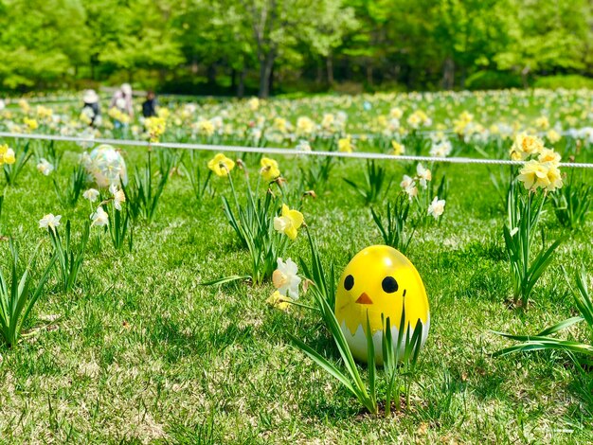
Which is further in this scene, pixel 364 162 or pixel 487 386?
pixel 364 162

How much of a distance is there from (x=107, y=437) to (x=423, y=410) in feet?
3.88

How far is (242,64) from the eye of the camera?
34688 millimetres

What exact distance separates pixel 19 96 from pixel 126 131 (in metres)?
27.4

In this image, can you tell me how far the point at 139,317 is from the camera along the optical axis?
10.0 ft

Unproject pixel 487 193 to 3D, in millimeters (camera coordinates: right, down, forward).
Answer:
(1920, -291, 6059)

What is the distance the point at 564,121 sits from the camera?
42.9 feet

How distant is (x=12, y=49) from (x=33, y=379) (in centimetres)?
3342

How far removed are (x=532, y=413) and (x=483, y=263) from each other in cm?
158

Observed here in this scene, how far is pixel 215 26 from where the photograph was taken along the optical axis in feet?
103

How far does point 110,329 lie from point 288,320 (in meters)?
0.87

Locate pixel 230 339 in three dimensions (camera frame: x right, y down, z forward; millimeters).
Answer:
(-311, 552, 2844)

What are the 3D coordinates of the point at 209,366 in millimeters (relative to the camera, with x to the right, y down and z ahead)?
(-375, 625, 2607)

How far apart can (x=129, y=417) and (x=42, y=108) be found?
6.12 m

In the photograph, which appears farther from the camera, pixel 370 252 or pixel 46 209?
pixel 46 209

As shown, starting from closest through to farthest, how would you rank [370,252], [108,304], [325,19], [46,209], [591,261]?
[370,252]
[108,304]
[591,261]
[46,209]
[325,19]

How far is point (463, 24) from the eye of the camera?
102 ft

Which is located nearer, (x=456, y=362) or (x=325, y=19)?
(x=456, y=362)

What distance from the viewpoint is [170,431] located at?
221 centimetres

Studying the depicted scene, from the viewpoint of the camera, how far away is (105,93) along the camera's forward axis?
36000 mm

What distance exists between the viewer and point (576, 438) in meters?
2.14

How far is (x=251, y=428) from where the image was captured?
2.21 meters

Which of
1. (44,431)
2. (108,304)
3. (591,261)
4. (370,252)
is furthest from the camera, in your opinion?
(591,261)
